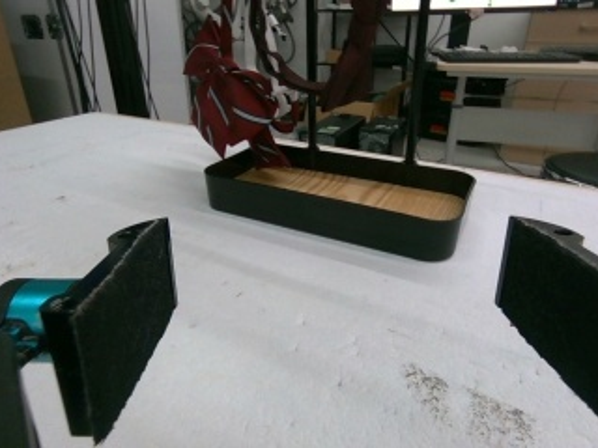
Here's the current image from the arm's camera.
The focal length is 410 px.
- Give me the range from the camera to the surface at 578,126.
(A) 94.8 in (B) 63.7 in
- (B)
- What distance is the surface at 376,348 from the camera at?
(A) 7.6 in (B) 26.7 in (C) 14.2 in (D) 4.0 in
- (A)
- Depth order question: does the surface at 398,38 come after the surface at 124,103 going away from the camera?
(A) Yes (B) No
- (A)
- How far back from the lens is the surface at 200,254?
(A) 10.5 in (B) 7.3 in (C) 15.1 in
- (A)
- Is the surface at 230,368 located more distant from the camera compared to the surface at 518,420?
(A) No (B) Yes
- (B)
